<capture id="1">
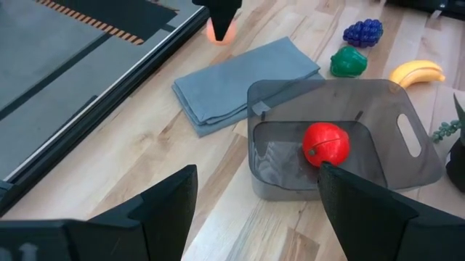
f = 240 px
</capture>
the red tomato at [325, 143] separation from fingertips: 20.4 cm
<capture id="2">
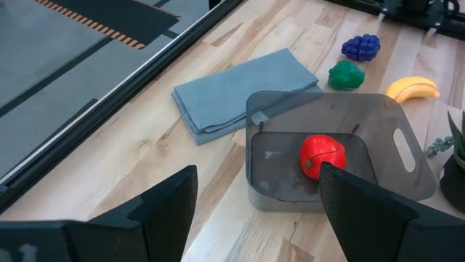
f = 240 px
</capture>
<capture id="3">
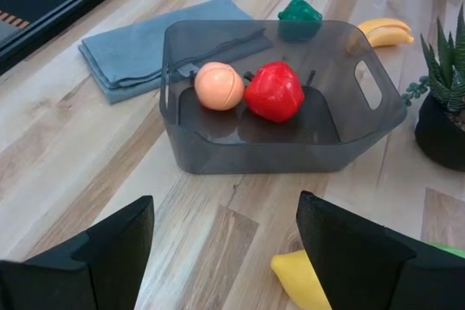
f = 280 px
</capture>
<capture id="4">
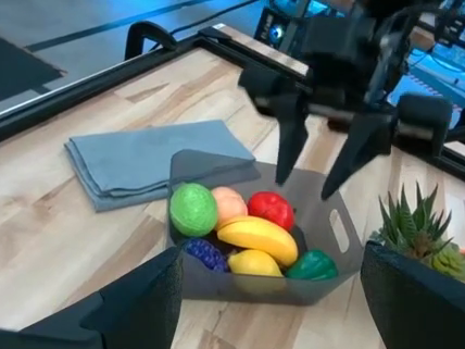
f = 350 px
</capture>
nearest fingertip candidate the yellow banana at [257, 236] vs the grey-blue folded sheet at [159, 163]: The yellow banana
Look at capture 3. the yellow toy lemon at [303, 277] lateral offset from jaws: 6.3 cm right
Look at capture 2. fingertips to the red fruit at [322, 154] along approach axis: 17.0 cm
